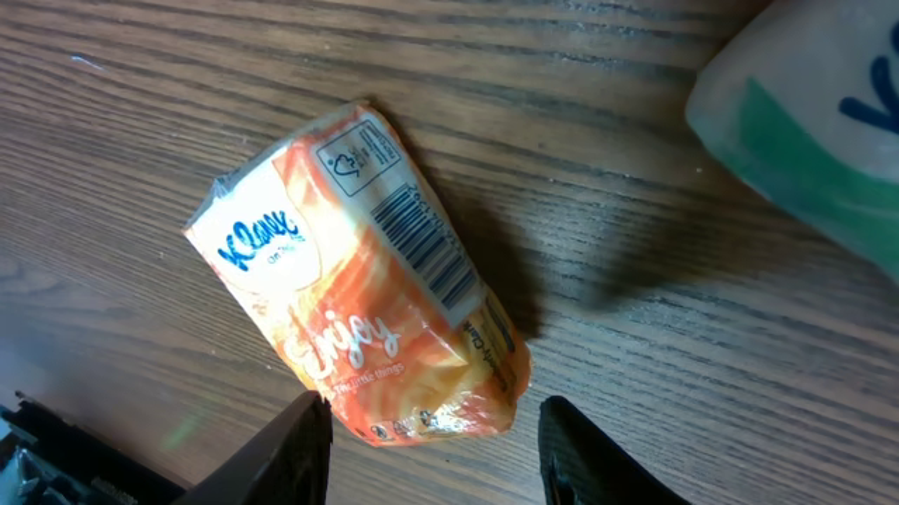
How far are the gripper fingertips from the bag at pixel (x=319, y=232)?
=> 46 mm
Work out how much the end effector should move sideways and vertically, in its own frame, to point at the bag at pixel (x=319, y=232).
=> 25 mm to the left and 37 mm up
